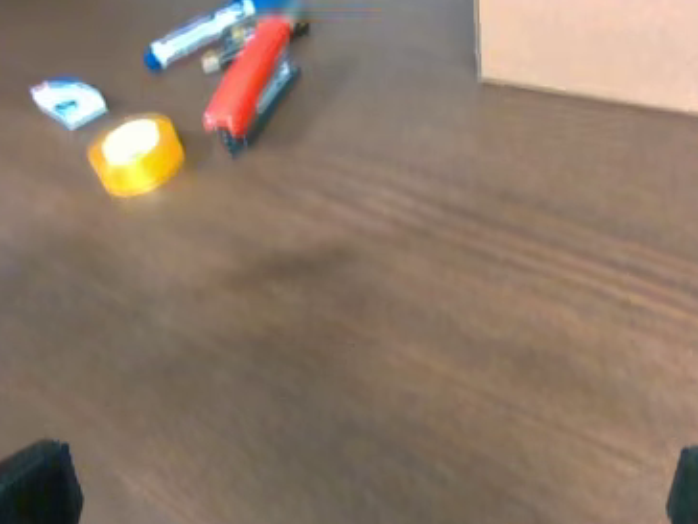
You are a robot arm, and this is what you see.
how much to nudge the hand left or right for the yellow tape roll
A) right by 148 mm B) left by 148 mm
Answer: B
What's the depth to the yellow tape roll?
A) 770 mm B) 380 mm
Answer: B
